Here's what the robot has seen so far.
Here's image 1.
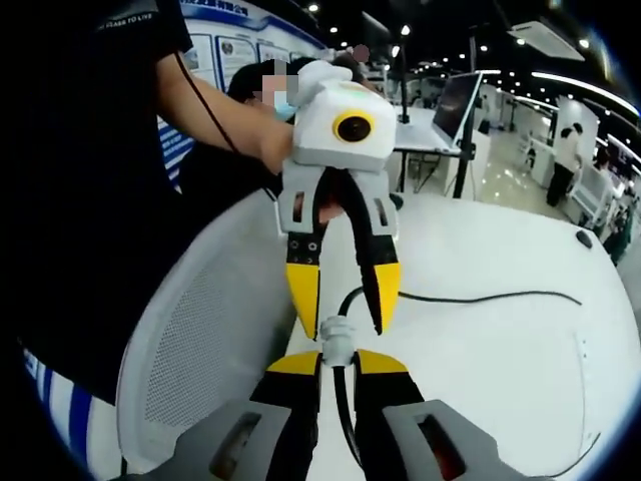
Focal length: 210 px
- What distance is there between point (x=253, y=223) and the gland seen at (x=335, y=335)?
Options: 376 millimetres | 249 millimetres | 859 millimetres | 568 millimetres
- 249 millimetres
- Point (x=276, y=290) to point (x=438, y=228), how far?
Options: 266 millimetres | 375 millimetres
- 375 millimetres
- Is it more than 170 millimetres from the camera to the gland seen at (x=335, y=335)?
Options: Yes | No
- No
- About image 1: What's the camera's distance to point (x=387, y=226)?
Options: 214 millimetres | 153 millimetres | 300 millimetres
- 153 millimetres
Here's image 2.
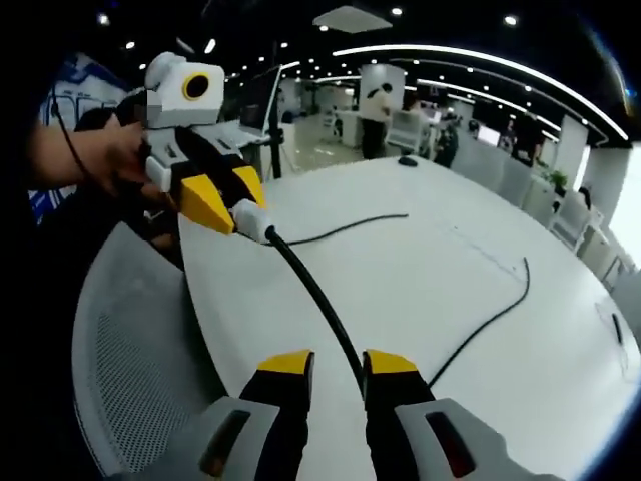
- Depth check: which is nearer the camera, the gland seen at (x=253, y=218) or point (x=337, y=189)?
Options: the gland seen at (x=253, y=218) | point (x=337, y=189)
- the gland seen at (x=253, y=218)
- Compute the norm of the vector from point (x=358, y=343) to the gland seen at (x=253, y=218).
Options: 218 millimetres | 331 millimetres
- 218 millimetres
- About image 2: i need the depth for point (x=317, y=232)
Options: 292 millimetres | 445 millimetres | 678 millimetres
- 445 millimetres
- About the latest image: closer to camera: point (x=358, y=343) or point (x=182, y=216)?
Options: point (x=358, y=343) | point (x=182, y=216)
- point (x=358, y=343)
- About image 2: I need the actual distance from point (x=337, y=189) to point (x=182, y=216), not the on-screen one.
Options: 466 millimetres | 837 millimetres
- 466 millimetres
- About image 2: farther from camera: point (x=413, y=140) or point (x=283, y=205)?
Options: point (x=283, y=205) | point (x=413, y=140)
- point (x=413, y=140)
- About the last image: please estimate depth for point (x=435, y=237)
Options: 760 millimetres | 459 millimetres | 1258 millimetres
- 459 millimetres
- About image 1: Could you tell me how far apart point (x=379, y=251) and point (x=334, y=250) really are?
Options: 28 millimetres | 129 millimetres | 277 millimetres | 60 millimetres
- 277 millimetres
